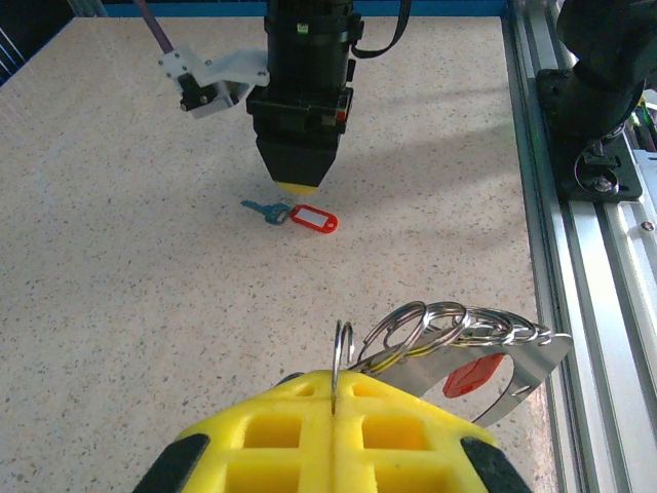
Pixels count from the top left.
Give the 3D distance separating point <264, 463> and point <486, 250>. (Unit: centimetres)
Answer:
32.5 cm
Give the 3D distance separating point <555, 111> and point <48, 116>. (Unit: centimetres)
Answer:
61.9 cm
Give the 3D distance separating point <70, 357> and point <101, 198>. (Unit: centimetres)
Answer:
17.8 cm
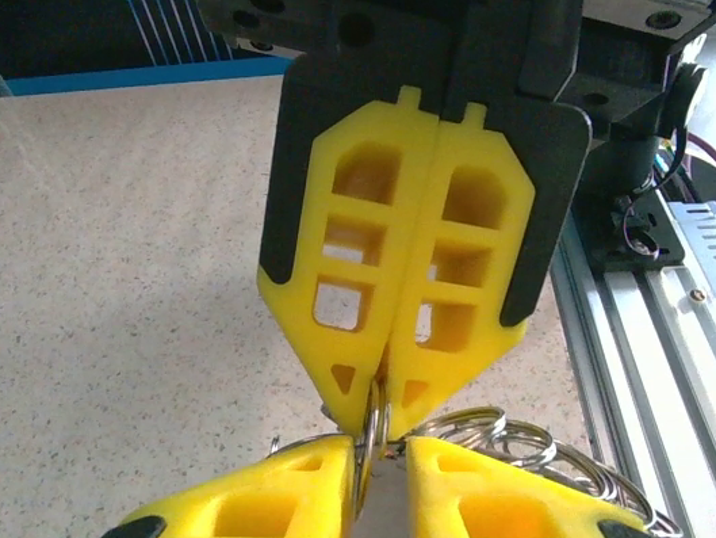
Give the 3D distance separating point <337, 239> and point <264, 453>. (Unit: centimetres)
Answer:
26.9 cm
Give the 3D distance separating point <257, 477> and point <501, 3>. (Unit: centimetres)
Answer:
8.1 cm
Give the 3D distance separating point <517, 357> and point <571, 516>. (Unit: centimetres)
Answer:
30.5 cm
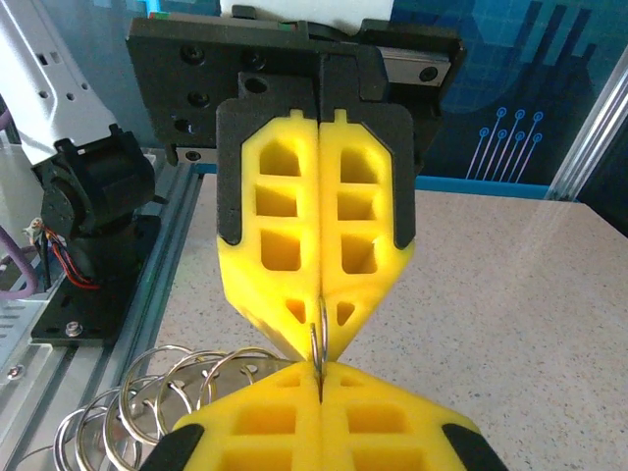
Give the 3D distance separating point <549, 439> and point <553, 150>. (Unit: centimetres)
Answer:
61.0 cm
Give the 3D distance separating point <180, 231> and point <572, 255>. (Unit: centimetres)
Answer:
56.8 cm
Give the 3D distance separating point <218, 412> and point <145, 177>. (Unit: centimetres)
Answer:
33.4 cm
